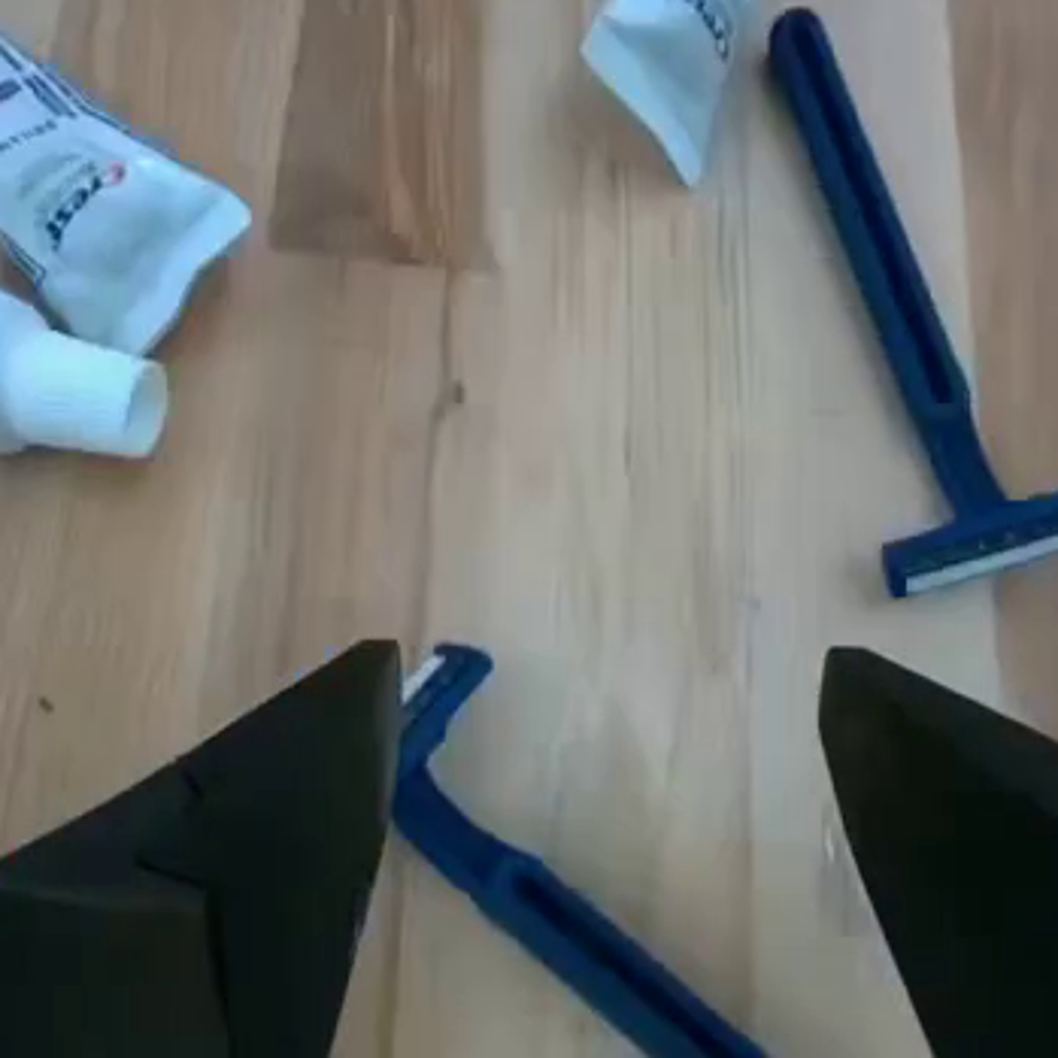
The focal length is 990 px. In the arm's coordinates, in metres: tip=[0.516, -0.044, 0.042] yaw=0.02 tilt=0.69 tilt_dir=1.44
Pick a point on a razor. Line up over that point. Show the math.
Razor: pixel (519, 859)
Going straight down, the gripper lands at: (548, 732)
Offset right in the image: about -0.005 m
Offset up in the image: about -0.019 m
Image right, in the arm's axes = (cos(yaw), sin(yaw)) = (cos(0.02), sin(0.02)) = (1.000, 0.020)
Image up, in the arm's axes = (-sin(yaw), cos(yaw)) = (-0.020, 1.000)
Move = offset right * image right + offset up * image up = -0.005 * (1.000, 0.020) + (-0.019) * (-0.020, 1.000) = (-0.005, -0.019) m
New position = tip + move = (0.516, -0.044) + (-0.005, -0.019) = (0.511, -0.063) m
Length of the move = sqrt((-0.005)^2 + (-0.019)^2) = 0.01965 m
Lined up before the move (within 0.02 m)? 0.01965 < 0.02, so yes
